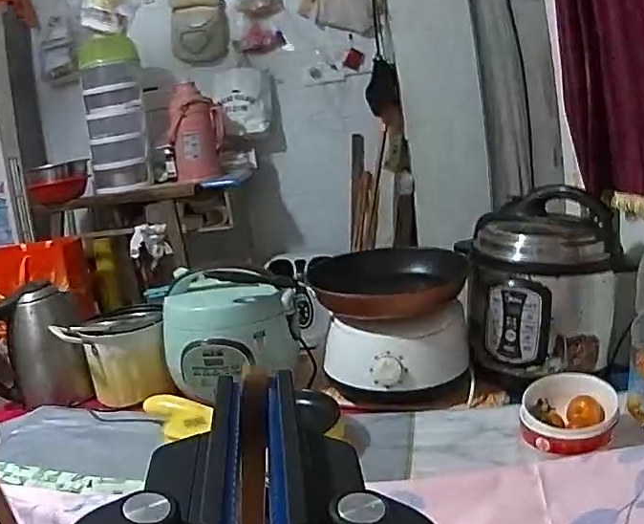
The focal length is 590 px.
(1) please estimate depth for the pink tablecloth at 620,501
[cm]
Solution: 50 cm
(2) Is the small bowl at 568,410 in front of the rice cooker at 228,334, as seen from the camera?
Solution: yes
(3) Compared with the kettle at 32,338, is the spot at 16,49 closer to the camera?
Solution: no
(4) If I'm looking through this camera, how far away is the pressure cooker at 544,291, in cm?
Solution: 79 cm
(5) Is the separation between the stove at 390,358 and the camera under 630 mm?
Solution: no
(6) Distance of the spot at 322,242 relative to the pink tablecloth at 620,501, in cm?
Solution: 205 cm
